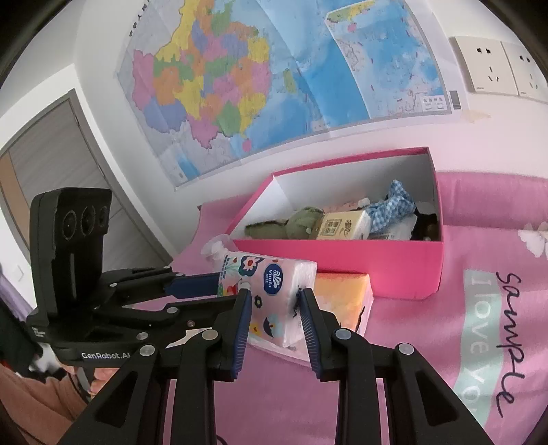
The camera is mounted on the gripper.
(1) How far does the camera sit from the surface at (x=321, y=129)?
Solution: 32 cm
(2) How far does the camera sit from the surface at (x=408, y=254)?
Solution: 15 cm
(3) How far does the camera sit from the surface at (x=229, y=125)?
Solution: 41 cm
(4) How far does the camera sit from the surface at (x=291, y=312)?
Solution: 11 cm
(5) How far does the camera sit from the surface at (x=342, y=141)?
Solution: 31 cm
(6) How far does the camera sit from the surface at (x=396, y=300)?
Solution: 20 cm
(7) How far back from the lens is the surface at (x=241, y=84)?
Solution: 32 cm
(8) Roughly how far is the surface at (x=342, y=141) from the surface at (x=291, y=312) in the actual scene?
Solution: 31 cm
